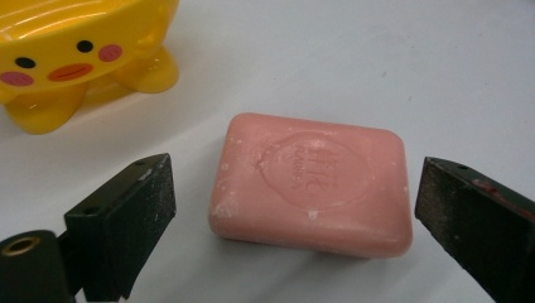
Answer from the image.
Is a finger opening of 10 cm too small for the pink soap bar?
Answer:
No.
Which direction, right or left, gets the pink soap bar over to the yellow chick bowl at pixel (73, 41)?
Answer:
Left.
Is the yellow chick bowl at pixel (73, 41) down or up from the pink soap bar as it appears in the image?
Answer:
Up.
